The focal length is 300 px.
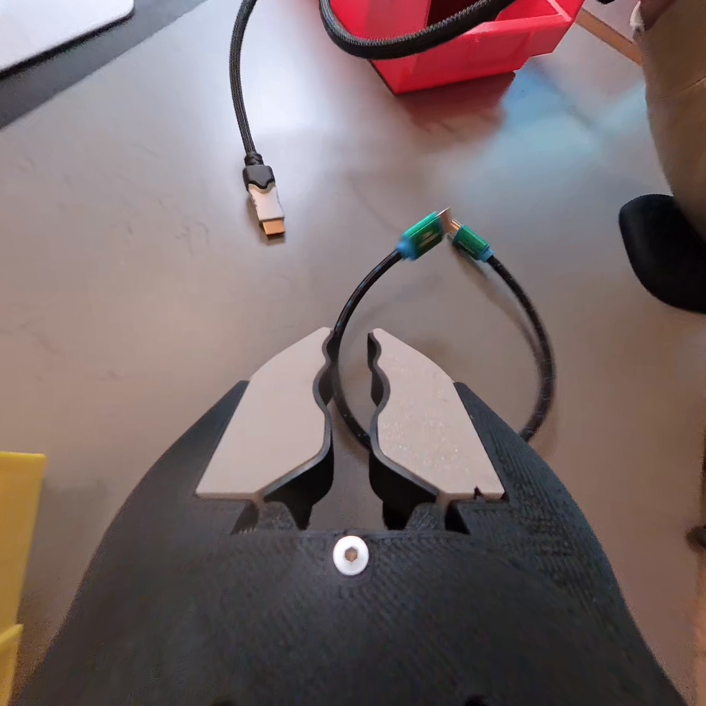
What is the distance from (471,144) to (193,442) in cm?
35.3

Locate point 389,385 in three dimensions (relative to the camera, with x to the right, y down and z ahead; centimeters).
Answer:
(1.2, 1.0, 9.4)

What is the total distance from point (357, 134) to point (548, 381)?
0.261 m

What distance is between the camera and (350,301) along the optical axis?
0.608 ft

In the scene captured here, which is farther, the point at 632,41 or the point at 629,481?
the point at 632,41

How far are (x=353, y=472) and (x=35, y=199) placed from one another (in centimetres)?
26.0

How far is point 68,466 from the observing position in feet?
0.492

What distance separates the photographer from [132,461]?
157mm

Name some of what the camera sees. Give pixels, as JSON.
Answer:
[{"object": "black cable", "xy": [338, 393]}]

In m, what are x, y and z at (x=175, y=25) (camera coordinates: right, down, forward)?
(-0.151, -0.278, 0.251)

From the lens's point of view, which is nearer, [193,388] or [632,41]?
[193,388]

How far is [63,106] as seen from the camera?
8.14 inches

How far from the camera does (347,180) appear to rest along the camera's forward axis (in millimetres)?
245

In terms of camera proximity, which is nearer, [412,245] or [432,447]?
[432,447]

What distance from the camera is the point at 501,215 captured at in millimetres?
272

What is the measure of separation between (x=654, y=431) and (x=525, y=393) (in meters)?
0.118

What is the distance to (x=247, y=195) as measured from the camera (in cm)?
22.0

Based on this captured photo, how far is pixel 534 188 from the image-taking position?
0.963 ft
